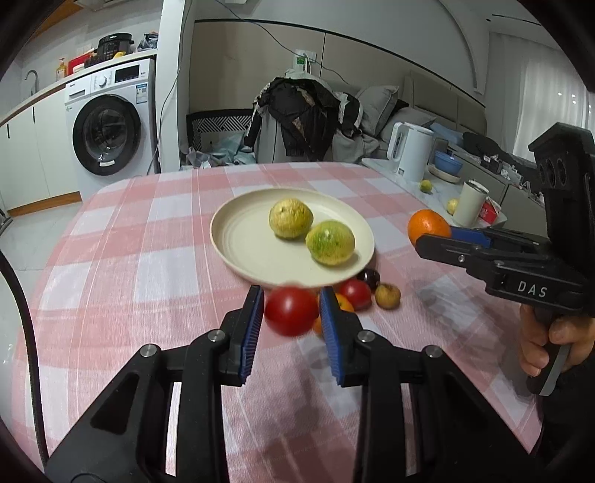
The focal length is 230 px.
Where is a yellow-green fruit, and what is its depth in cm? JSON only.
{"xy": [331, 240], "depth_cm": 23.2}
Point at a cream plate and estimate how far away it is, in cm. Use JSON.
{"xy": [242, 237], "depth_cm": 28.3}
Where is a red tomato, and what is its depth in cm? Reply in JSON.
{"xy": [292, 307], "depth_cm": 11.4}
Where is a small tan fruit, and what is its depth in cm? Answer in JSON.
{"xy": [387, 295], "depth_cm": 20.7}
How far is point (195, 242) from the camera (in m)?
0.276
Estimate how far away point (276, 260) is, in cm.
25.9
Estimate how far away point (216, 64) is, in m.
1.366
